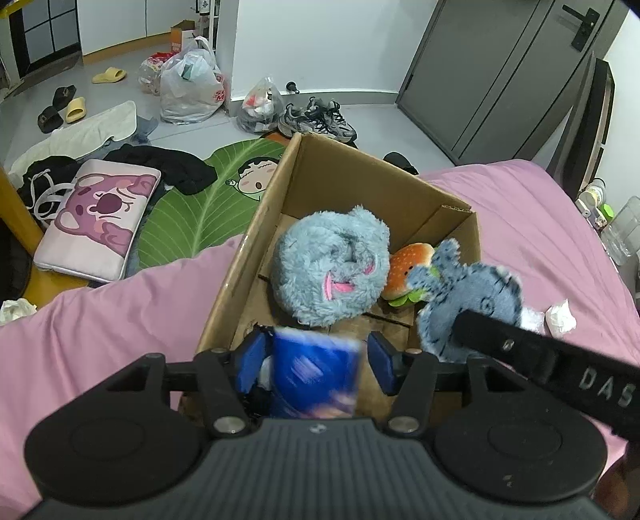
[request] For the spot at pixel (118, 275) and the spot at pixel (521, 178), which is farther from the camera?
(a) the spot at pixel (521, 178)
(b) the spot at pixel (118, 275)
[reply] (b)
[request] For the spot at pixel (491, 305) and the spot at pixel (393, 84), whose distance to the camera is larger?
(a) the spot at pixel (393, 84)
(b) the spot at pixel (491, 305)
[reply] (a)
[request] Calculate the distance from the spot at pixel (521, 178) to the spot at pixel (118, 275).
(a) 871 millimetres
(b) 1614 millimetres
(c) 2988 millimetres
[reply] (a)
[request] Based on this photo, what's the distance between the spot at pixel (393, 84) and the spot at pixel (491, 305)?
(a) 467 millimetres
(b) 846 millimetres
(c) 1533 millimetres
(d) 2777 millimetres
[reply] (c)
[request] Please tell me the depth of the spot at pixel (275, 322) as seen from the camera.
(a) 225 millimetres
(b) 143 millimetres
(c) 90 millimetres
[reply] (a)
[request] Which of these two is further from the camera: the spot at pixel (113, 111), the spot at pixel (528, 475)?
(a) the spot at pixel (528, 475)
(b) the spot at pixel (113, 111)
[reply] (b)
